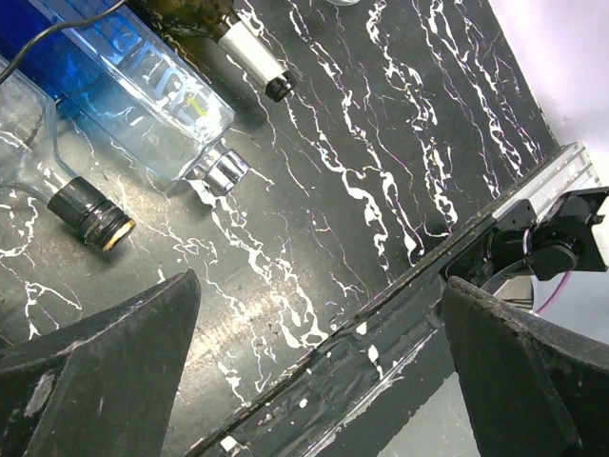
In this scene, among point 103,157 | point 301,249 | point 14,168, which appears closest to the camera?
point 14,168

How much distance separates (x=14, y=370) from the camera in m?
0.066

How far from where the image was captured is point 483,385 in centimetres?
10.6

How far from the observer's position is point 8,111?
253 mm

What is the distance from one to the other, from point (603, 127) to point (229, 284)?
2.018 ft

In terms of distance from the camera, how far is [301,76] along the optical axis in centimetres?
43.7

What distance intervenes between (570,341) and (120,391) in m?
0.100

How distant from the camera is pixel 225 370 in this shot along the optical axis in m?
0.359

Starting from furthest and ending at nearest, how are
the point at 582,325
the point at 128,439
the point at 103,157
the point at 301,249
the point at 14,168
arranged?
the point at 582,325, the point at 301,249, the point at 103,157, the point at 14,168, the point at 128,439

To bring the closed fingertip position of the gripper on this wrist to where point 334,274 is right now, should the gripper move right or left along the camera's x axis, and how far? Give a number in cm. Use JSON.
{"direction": "right", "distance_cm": 2.6}

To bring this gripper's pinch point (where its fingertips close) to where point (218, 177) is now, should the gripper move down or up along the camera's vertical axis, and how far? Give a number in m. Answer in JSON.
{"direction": "up", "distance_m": 0.058}

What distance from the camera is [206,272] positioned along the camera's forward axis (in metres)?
0.364

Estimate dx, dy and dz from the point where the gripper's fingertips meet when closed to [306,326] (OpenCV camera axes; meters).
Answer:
(-0.002, 0.075, 0.249)

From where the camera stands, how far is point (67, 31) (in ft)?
0.882

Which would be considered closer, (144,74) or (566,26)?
(144,74)

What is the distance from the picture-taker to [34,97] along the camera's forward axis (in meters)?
0.268

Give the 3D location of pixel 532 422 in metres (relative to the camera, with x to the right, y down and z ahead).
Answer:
(0.047, 0.040, 0.081)

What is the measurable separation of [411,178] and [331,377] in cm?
24.3

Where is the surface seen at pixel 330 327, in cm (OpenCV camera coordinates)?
(2.7, 9.9, 40.9)

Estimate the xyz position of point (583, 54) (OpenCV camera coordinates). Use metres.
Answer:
(0.407, -0.253, 0.577)

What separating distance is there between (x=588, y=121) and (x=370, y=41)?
1.290ft

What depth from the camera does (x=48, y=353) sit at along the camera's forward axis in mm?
79

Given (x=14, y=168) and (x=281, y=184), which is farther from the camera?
(x=281, y=184)

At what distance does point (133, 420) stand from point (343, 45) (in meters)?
0.455

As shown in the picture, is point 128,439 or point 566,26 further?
point 566,26

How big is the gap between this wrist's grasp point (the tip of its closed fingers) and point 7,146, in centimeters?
22.0

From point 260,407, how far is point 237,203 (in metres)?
0.186
